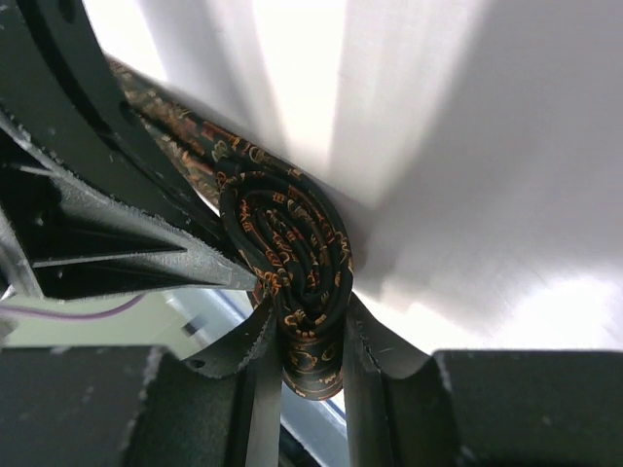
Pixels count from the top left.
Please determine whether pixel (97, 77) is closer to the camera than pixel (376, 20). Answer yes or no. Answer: No
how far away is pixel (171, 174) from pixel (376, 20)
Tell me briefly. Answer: My estimate is 0.091 m.
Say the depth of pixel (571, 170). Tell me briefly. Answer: Close to 0.078 m.
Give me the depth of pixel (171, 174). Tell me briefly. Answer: About 0.142 m from the camera.
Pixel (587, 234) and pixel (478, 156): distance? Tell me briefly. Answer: Looks like 0.030 m.
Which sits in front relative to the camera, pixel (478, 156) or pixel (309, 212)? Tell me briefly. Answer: That's pixel (478, 156).
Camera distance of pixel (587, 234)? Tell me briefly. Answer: Pixel (587, 234) sits about 0.084 m away.
